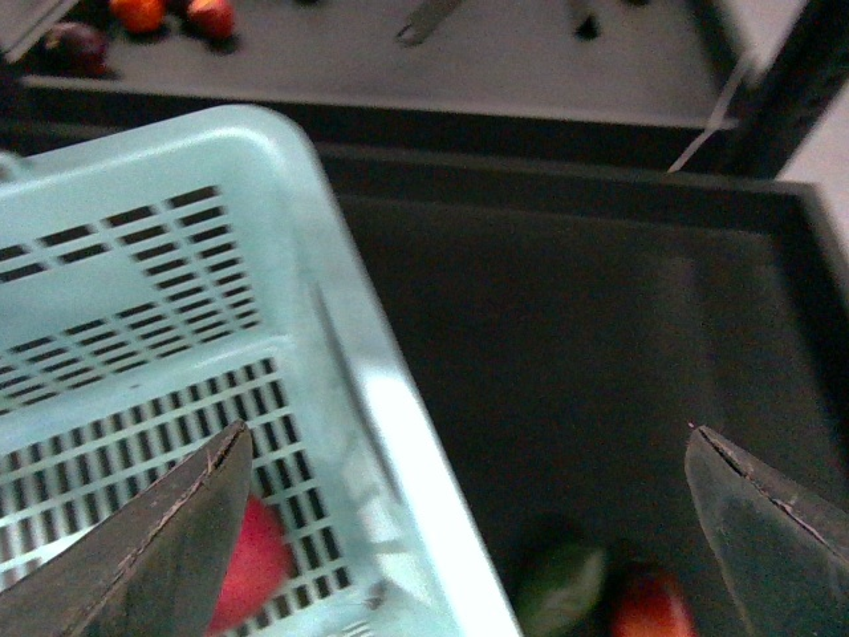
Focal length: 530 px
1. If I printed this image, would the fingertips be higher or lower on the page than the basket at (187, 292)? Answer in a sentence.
In the image, the fingertips appear lower than the basket at (187, 292).
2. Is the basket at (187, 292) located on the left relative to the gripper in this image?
yes
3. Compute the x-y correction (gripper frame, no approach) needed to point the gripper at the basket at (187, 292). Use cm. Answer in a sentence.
The gripper should go 15 cm to the left and 7 cm down.
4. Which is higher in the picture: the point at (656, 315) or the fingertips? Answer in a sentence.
The point at (656, 315) is higher in the picture.
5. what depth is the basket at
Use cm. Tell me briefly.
From the lens, the basket is about 32 cm away.
